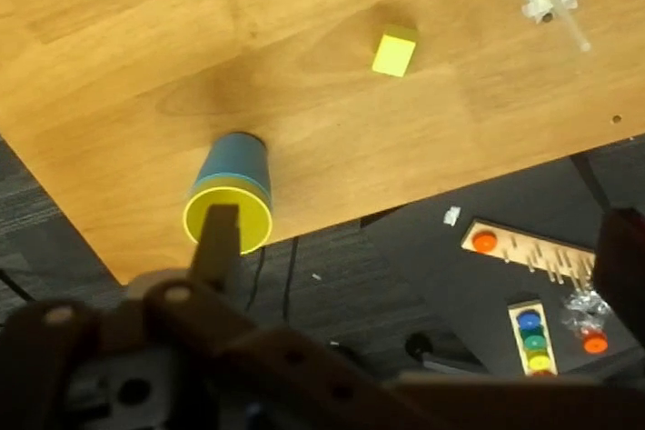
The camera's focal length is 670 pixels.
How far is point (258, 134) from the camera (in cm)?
65.6
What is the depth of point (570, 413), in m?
0.090
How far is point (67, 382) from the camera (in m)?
0.095
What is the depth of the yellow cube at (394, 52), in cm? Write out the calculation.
Real span ≈ 4.1 cm
Endpoints: (387, 73), (403, 27)
Span in the image = √((403 − 387)² + (73 − 27)²) = 49 px
Distance = focal length × real span ÷ span in the image = 670 × 4.1 ÷ 49 = 56.1 cm
